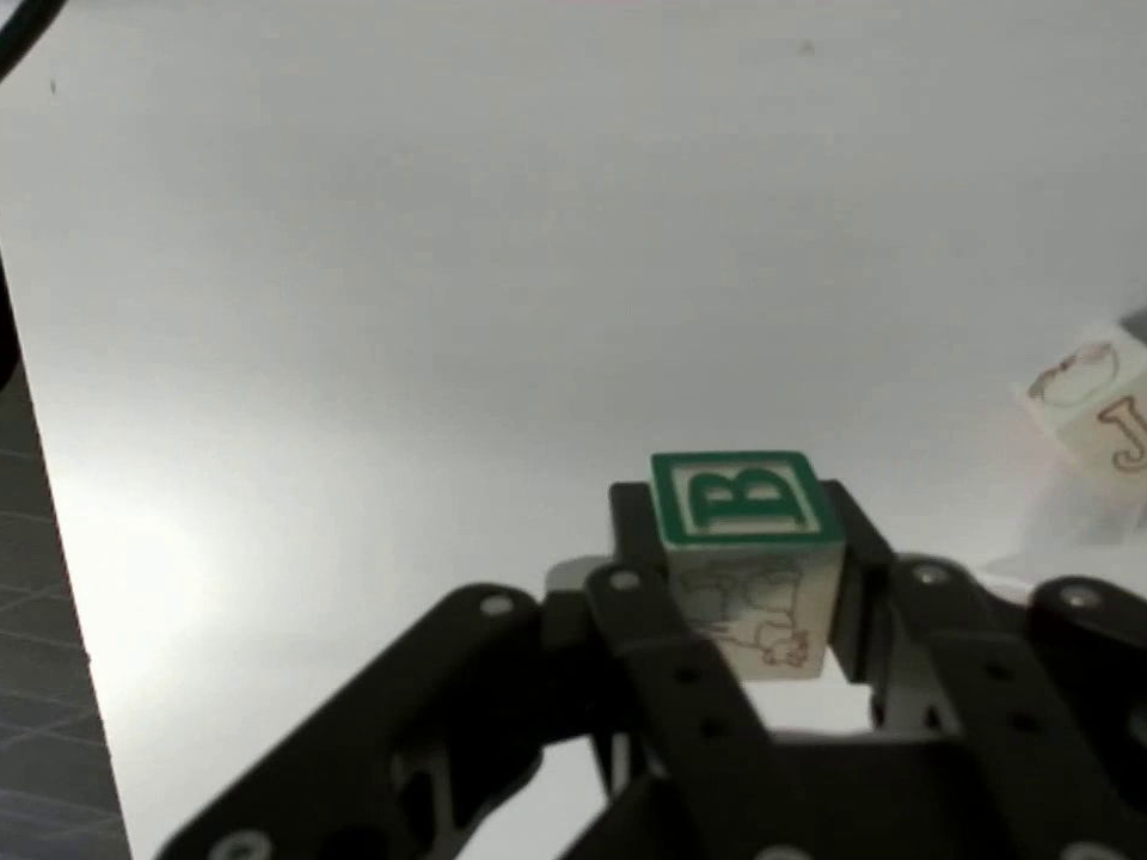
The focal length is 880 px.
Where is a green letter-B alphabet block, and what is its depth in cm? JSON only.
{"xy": [748, 560], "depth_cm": 14.2}
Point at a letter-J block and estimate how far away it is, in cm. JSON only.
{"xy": [1128, 413], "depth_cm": 21.4}
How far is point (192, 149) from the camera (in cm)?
26.2
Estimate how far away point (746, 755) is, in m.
0.084
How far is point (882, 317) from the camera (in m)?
0.244
